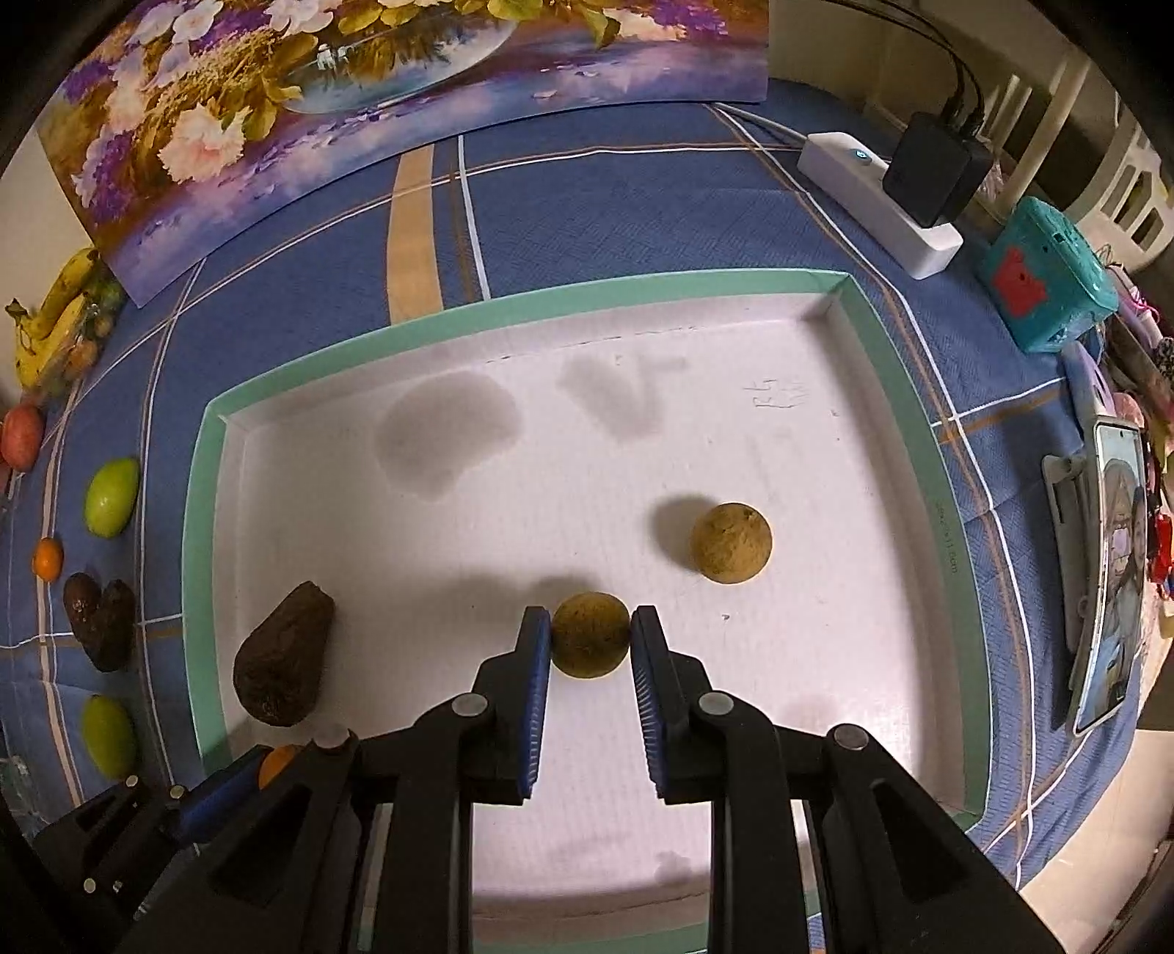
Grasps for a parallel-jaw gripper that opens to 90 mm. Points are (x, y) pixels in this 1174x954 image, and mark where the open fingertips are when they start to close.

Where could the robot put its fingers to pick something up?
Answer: [[240, 635], [363, 700]]

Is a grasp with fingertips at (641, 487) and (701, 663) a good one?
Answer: No

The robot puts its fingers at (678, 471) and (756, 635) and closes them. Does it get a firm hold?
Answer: Yes

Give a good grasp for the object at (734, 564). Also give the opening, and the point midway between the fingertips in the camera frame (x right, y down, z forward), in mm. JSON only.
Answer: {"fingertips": [[684, 491], [762, 608]], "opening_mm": 47, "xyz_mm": [46, 15, 143]}

